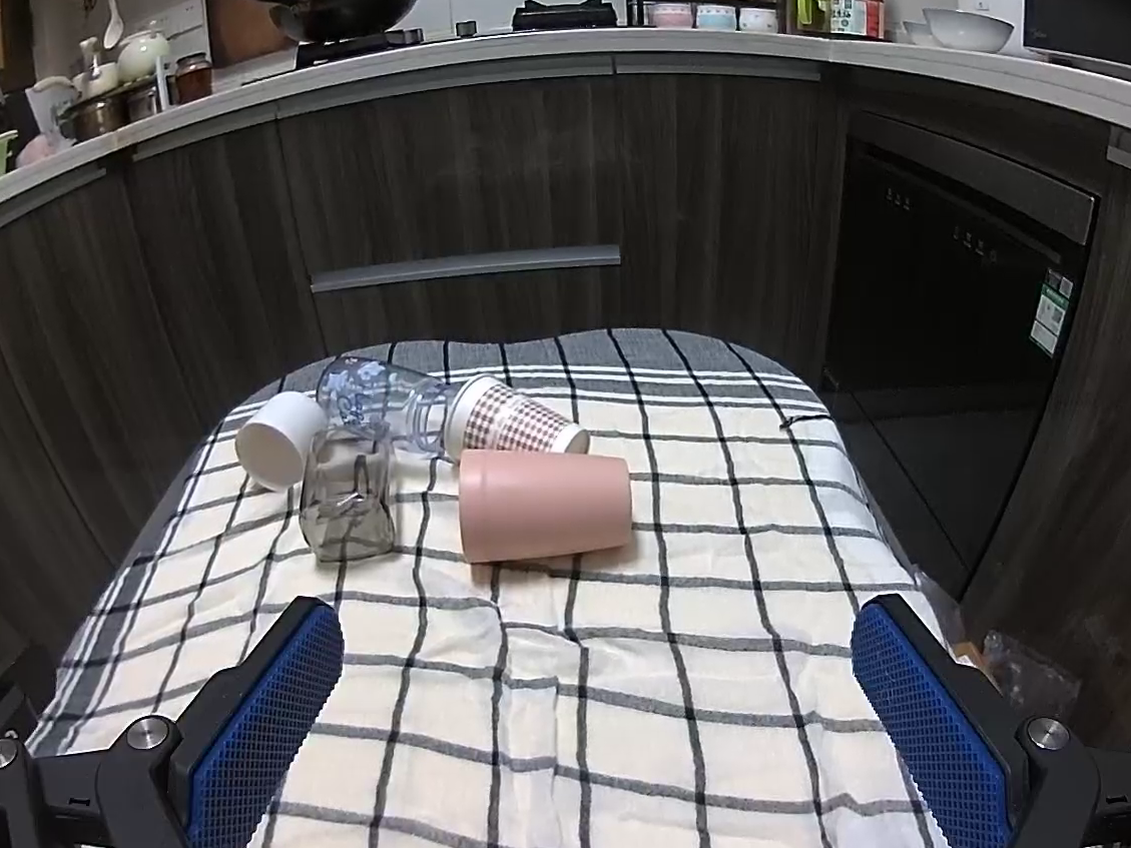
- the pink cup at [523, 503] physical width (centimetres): 6.5
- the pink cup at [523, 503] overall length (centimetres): 10.4
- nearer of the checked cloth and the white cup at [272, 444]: checked cloth
